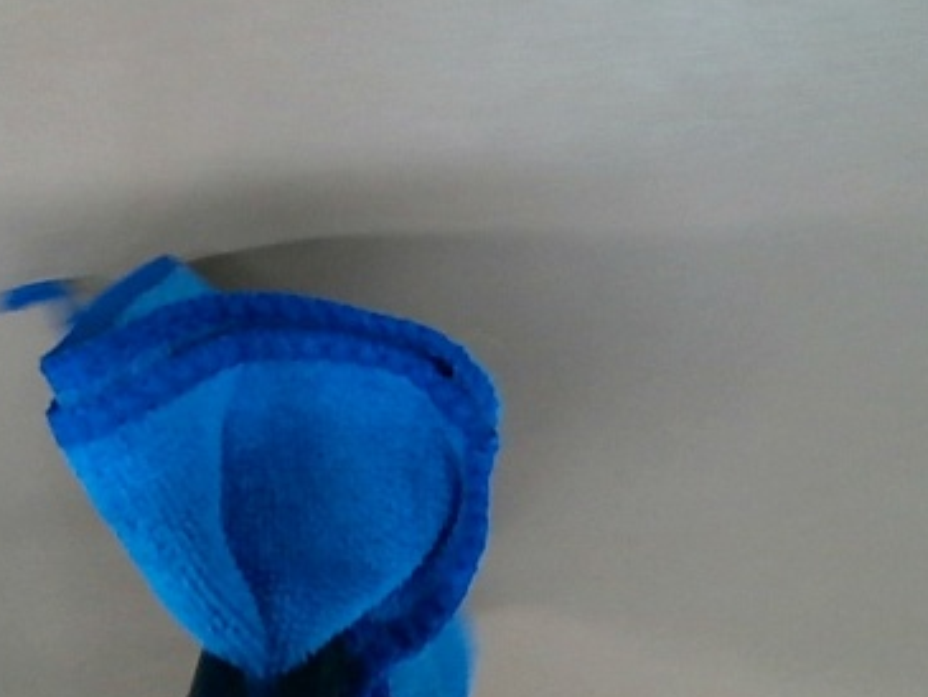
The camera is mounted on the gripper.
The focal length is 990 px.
Q1. How wide do my fingers need to spread to hold the towel located at (283,451)? In millimeters, please. No need to be exact. Don't use digits.
A1. Sixty-seven millimetres

Q2. What is the depth value of the towel located at (283,451)? In millimeters, please. No need to be exact. Don't use digits.
A2. One hundred fifty-six millimetres

